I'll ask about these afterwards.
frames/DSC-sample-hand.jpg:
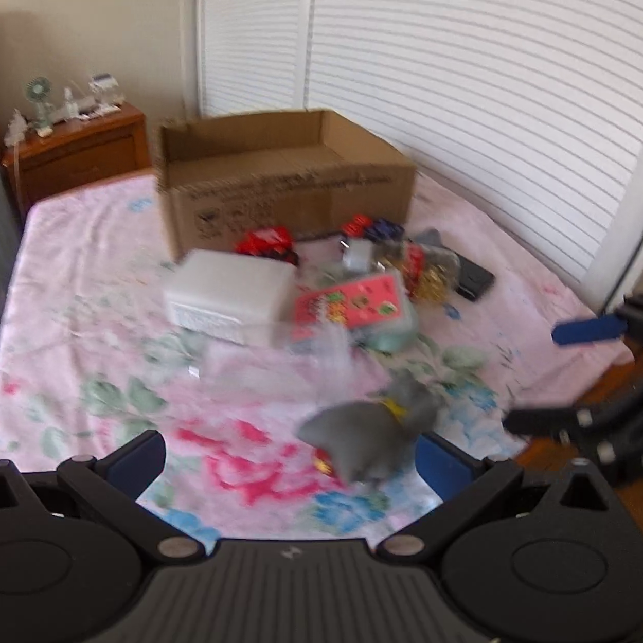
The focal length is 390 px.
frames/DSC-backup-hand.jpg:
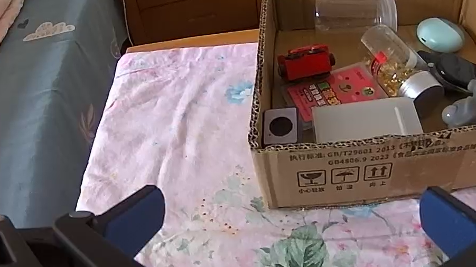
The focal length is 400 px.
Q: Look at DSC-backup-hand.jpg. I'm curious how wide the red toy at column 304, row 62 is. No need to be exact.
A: about 3 cm
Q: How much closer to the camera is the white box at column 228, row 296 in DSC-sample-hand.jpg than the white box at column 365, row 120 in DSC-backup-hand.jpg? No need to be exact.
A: 5 cm
